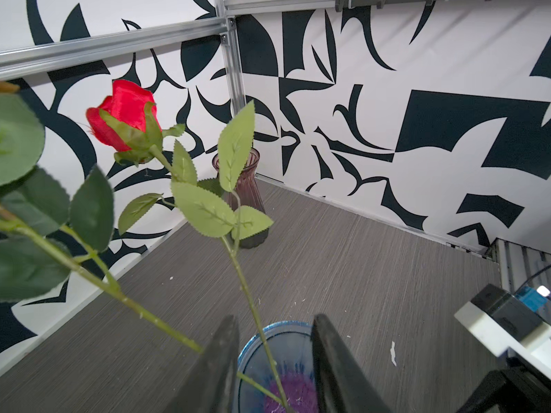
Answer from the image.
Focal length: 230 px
Am I right that pixel (127, 280) is closer to the camera than pixel (470, 84), or not? Answer: no
What depth does the camera see pixel (72, 109) at? Answer: 0.410 meters
Does pixel (340, 186) appear deeper in the image than pixel (541, 276)? Answer: yes
How far is pixel (342, 110) to pixel (541, 276)? Answer: 0.517 meters
Camera-to-pixel (265, 25) range? Answer: 0.560 meters
